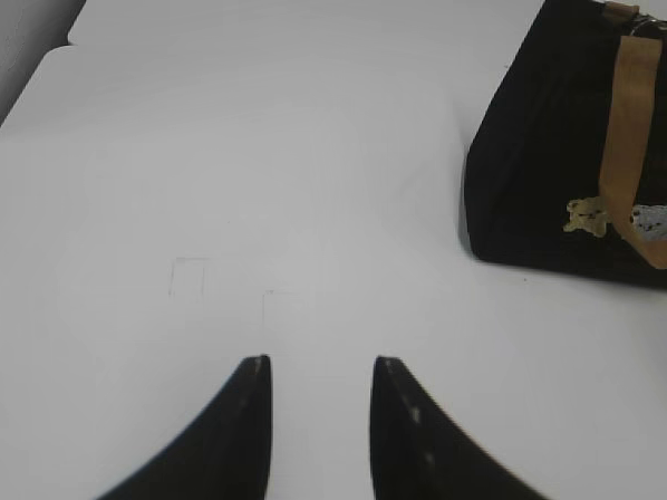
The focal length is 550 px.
Tell the distance of the fingers tips to the tan strap at 638,55. Tell me briefly. Answer: The Euclidean distance from the gripper fingertips to the tan strap at 638,55 is 29.2 cm.
